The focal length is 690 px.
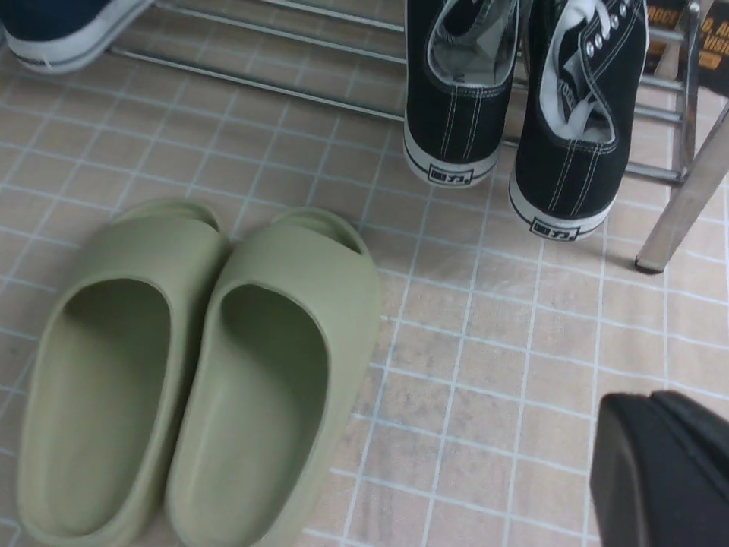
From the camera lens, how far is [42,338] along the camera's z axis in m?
0.43

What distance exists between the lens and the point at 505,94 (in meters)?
0.43

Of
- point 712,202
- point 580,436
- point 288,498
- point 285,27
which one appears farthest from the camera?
point 285,27

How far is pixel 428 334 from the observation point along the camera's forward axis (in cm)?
50.0

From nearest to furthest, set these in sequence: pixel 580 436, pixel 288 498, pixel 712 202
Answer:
pixel 288 498 → pixel 580 436 → pixel 712 202

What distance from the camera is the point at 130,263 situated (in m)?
0.43

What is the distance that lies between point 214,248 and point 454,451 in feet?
0.70

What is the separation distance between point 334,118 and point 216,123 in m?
0.10

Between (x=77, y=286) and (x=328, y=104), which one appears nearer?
(x=77, y=286)

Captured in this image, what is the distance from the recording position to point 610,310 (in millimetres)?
514

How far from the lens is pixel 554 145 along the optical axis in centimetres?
41.7

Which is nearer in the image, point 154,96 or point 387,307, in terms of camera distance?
point 387,307

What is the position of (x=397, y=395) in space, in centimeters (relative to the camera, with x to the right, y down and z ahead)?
(2.3, 8.4, 47.5)

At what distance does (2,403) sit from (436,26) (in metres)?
0.38

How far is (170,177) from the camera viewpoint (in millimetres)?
569

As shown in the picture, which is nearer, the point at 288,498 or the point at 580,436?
the point at 288,498

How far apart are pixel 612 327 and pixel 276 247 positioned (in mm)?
252

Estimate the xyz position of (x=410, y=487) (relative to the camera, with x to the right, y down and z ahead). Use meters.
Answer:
(0.030, 0.138, 0.443)

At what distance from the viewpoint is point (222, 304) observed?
1.414 feet

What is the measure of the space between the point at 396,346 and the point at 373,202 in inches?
5.06

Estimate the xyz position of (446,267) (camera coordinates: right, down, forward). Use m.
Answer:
(0.063, -0.004, 0.530)

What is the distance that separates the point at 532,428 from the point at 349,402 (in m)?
0.13

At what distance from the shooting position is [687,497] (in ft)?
0.27
